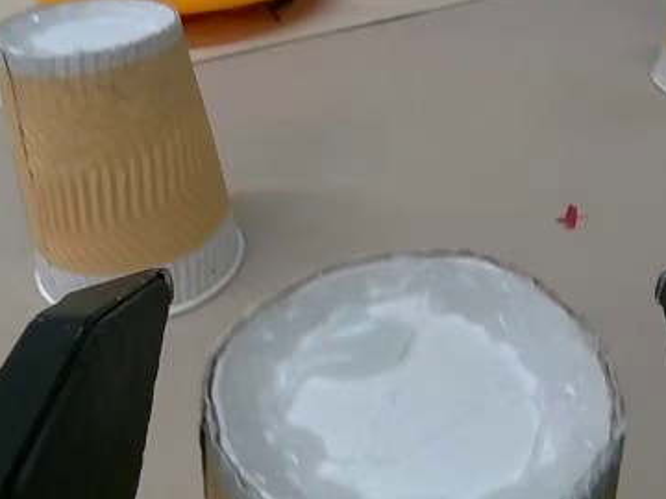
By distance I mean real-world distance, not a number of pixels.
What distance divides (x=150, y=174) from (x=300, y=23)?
260mm

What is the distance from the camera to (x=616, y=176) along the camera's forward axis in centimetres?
28.4

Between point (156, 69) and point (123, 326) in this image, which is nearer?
point (123, 326)

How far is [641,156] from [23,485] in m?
0.287

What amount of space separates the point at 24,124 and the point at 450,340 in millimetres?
152

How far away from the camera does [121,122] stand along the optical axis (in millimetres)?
201

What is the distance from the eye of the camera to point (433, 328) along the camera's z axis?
9.9 cm

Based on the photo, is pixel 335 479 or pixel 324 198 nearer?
pixel 335 479

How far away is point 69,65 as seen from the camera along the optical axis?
19.1 cm

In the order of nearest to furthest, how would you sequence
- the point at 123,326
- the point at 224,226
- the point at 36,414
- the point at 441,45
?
1. the point at 36,414
2. the point at 123,326
3. the point at 224,226
4. the point at 441,45

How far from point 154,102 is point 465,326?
135 millimetres

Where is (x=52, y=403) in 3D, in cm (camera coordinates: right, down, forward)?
(-2.6, 1.4, 6.7)

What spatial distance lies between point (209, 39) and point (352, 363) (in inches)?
14.39

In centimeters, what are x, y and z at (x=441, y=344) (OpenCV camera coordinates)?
(1.4, 1.3, 9.7)

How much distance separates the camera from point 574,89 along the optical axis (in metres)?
0.351

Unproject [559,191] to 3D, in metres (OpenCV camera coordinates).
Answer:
(0.087, -0.022, 0.277)

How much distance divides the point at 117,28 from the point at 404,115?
0.161 metres

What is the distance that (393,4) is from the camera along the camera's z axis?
1.513ft

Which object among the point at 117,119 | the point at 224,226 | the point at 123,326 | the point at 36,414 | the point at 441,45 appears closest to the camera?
the point at 36,414

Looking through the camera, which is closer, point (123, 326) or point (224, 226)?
point (123, 326)

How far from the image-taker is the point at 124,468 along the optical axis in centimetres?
8.6

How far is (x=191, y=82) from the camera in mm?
218

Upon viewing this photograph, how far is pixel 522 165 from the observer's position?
0.966 ft
